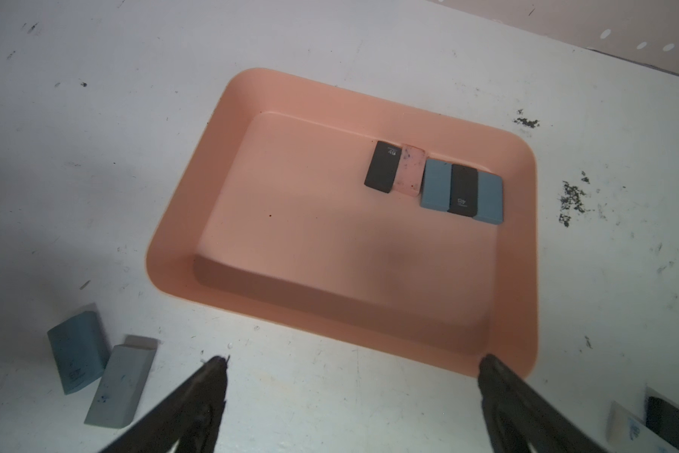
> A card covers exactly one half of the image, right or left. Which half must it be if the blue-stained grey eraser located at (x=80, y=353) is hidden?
Left
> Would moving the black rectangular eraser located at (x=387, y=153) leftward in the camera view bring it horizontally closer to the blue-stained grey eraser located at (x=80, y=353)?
Yes
